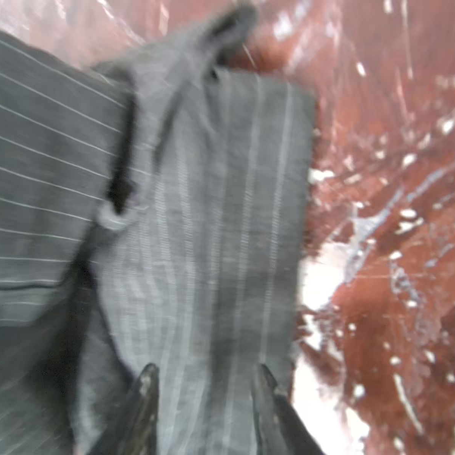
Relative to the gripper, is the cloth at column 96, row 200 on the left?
Yes.

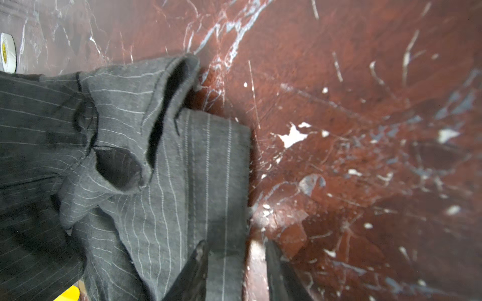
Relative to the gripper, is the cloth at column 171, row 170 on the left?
Yes.

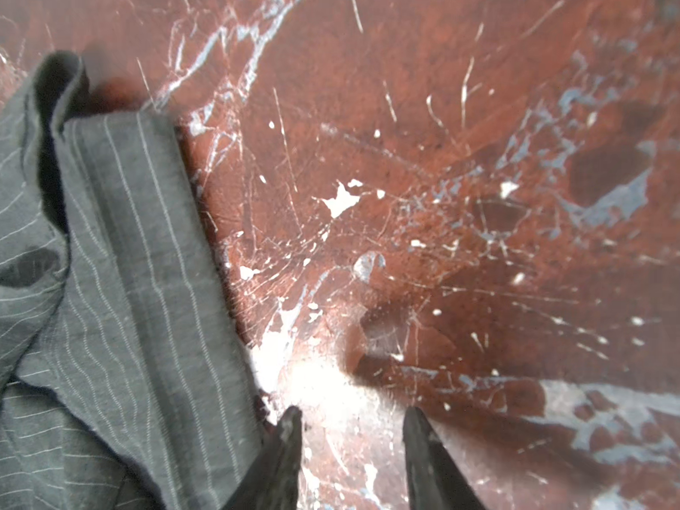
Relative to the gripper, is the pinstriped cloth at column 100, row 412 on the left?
Yes.

